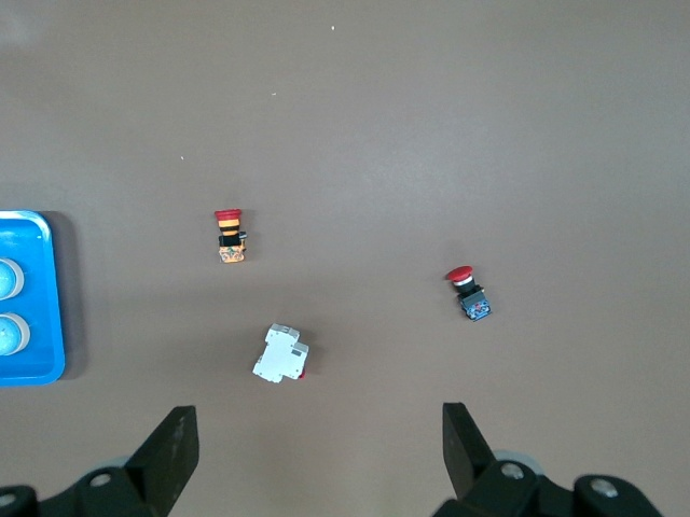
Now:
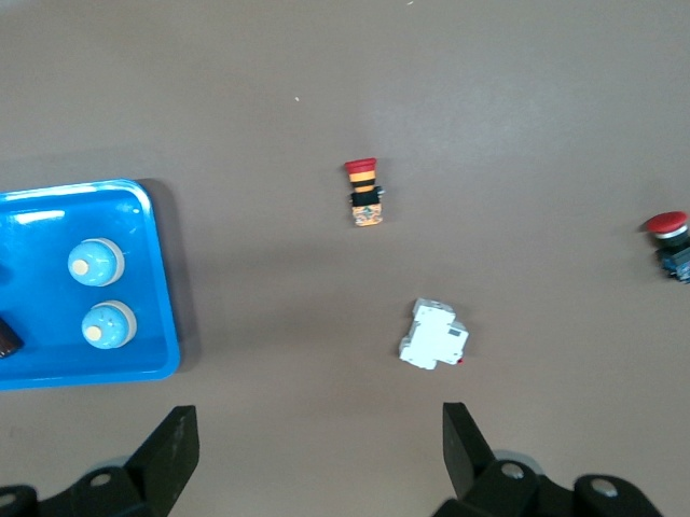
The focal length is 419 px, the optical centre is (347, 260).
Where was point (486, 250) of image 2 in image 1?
[328, 287]
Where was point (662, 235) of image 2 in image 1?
[457, 283]
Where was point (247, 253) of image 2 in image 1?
[133, 279]
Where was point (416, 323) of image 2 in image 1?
[266, 343]
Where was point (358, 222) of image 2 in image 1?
[223, 259]
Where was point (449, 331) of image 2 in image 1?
[292, 351]
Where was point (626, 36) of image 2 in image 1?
[431, 134]
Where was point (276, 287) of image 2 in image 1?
[156, 308]
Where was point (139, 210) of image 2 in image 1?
[41, 237]
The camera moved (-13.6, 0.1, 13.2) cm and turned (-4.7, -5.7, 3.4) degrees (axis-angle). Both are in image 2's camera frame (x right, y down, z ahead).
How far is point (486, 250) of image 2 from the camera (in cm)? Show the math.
In image 1: (328, 287)
Lens distortion: small
Corrected for the turn = (328, 287) rotated by (4.7, 5.7, -3.4) degrees = (370, 252)
Parallax in x = 370 - 486 = -116 px
Pixels from centre = 370 - 347 = 23 px
Depth = (focal length · move right - pixels from centre · move ahead) / parallax = (419 · (-13.6) - 23 · 13.2) / (-116) = (-5698.4 - 303.6) / (-116) = -6002 / (-116) = 51.7 cm
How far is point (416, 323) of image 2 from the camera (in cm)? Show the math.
In image 1: (266, 343)
Lens distortion: small
Corrected for the turn = (266, 343) rotated by (4.7, 5.7, -3.4) degrees = (313, 310)
Parallax in x = 313 - 416 = -103 px
Pixels from centre = 313 - 347 = -34 px
Depth = (focal length · move right - pixels from centre · move ahead) / parallax = (419 · (-13.6) - (-34) · 13.2) / (-103) = (-5698.4 - (-448.8)) / (-103) = -5249.6 / (-103) = 51.0 cm
